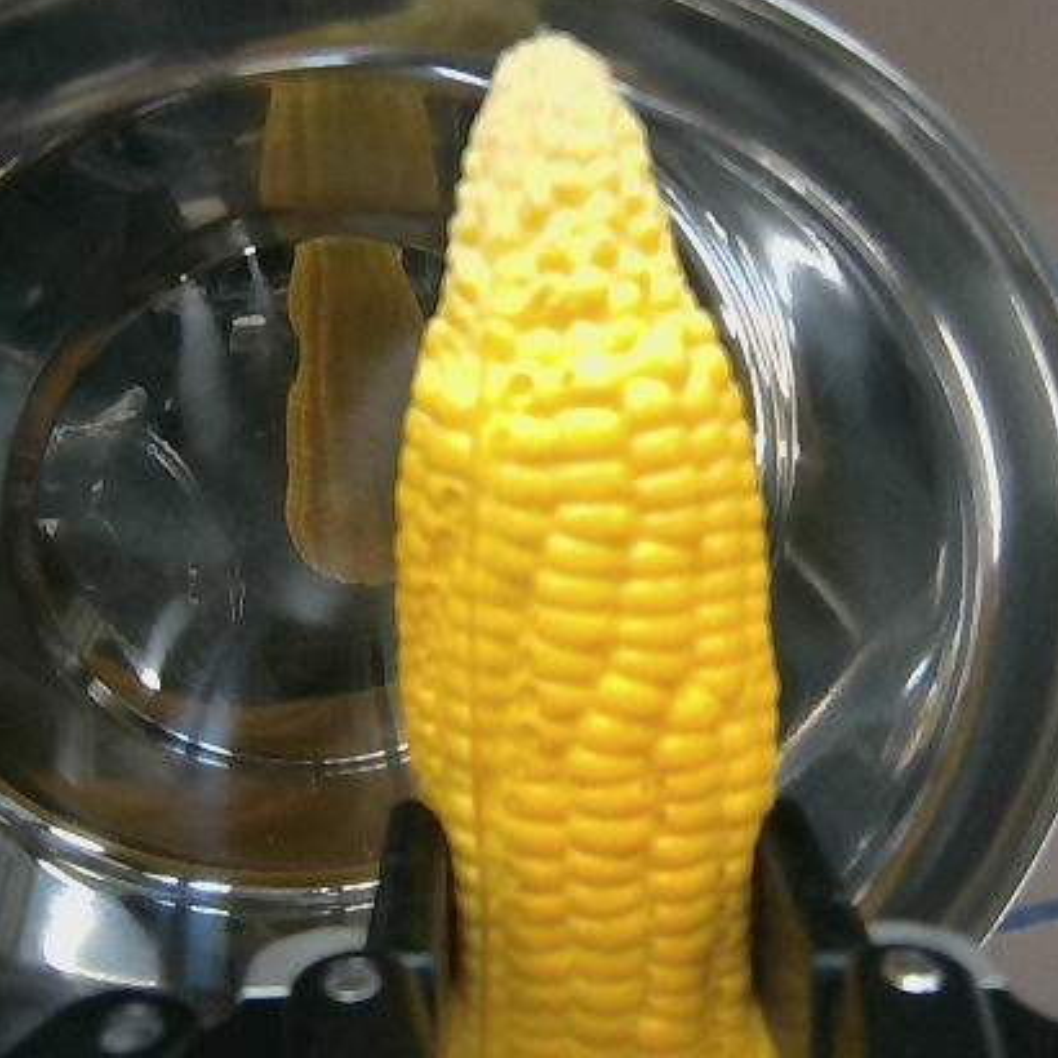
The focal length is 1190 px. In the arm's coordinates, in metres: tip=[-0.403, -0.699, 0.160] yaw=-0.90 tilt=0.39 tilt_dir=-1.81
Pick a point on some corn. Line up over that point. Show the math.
Corn: at (592, 708)
Spot straight below the gripper: (592, 871)
Offset right in the image ≈ -0.005 m
Offset up in the image ≈ 0.039 m
Image right, in the arm's axes = (cos(yaw), sin(yaw)) = (cos(-0.90), sin(-0.90)) = (0.622, -0.783)
Image up, in the arm's axes = (-sin(yaw), cos(yaw)) = (0.783, 0.622)
Move = offset right × image right + offset up × image up = -0.005 × (0.622, -0.783) + 0.039 × (0.783, 0.622) = (0.027, 0.028) m
Goal = tip + move = (-0.403, -0.699) + (0.027, 0.028) = (-0.376, -0.671) m
Distance to move = √(0.027² + 0.028²) = 0.039 m
Lined up before the move (within 0.02 m)? 0.039 ≥ 0.02, so no
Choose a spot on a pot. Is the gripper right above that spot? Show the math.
Pot: at (37, 734)
Spot straight below the gripper: (592, 871)
Offset right in the image ≈ -0.090 m
Offset up in the image ≈ -0.049 m (measured parallel to the ground, though from here the point appears above the landing spot)
Image right, in the arm's axes = (cos(yaw), sin(yaw)) = (cos(-0.90), sin(-0.90)) = (0.622, -0.783)
Image up, in the arm's axes = (-sin(yaw), cos(yaw)) = (0.783, 0.622)
Move = offset right × image right + offset up × image up = -0.090 × (0.622, -0.783) + (-0.049) × (0.783, 0.622) = (-0.094, 0.040) m
Goal = tip + move = (-0.403, -0.699) + (-0.094, 0.040) = (-0.497, -0.659) m
Distance to move = √((-0.094)² + 0.040²) = 0.102 m
Lined up (within 0.02 m)? 0.102 ≥ 0.02, so no
